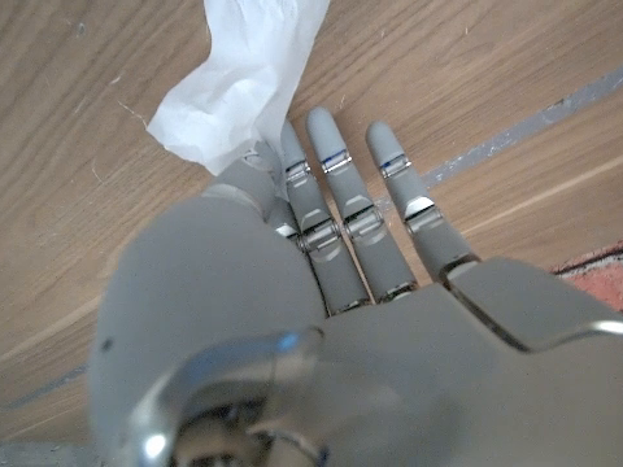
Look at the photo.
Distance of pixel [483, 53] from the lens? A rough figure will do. 175 mm
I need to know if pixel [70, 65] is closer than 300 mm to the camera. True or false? true
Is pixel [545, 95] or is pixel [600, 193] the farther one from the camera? pixel [600, 193]
